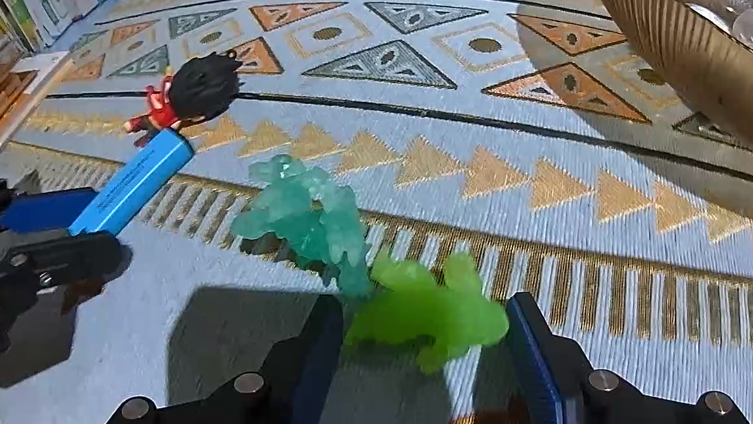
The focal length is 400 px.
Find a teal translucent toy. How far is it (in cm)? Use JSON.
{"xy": [305, 215], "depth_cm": 12.1}
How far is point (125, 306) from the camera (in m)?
0.13
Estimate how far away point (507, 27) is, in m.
0.23
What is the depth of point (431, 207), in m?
0.15
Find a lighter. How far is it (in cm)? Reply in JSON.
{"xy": [132, 189], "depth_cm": 15.4}
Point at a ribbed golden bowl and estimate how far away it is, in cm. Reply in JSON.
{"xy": [709, 51], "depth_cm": 11.0}
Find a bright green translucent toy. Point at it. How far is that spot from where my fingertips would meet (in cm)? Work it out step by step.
Where the fingertips would meet: at (423, 311), depth ≈ 12.9 cm
Bright green translucent toy: at (429, 313), depth ≈ 11.5 cm
Ahead = object depth - fingertip depth = 11.5 - 12.9 = -1.4 cm
Right of the fingertips ≈ 0.1 cm
Down from the fingertips ≈ -0.4 cm
Straight-line distance = sqrt(ahead^2 + right^2 + down^2) = sqrt((-1.4)^2 + 0.1^2 + (-0.4)^2) = 1.5 cm
